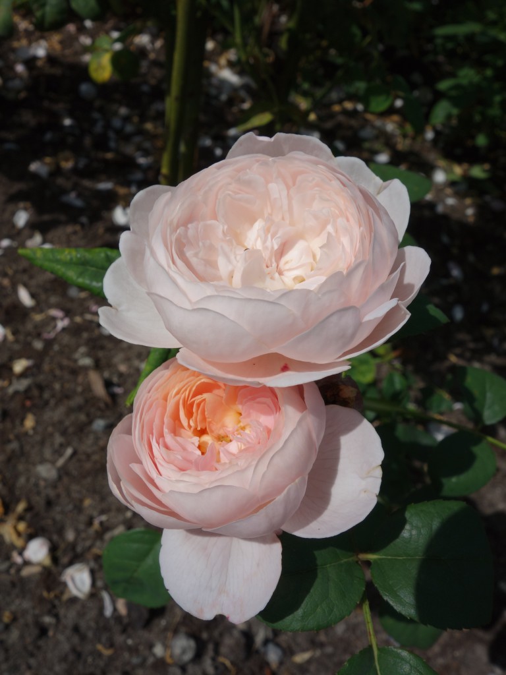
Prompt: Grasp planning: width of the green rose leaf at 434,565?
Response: 4.3 cm

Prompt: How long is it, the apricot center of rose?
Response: 4.3 cm

